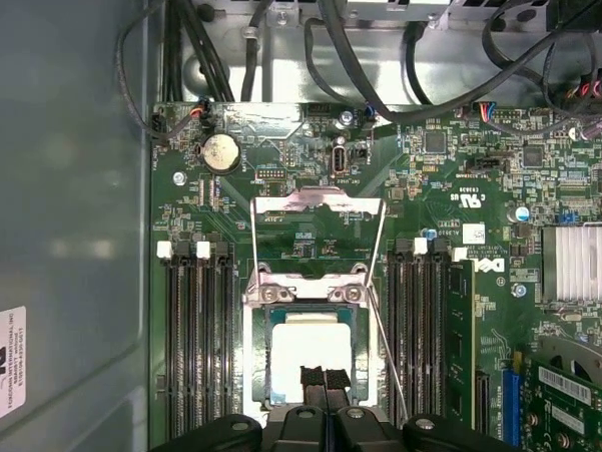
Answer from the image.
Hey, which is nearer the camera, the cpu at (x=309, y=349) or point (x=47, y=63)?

point (x=47, y=63)

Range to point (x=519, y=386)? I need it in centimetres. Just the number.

21.7

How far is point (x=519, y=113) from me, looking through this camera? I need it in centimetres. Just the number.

23.6

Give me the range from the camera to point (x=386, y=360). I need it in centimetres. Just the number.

22.6

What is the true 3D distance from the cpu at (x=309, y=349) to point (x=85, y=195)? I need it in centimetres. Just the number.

13.5

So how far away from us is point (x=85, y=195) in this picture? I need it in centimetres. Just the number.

16.2

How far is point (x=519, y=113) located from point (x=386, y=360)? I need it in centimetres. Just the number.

16.6

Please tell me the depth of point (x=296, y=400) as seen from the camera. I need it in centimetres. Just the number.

21.6

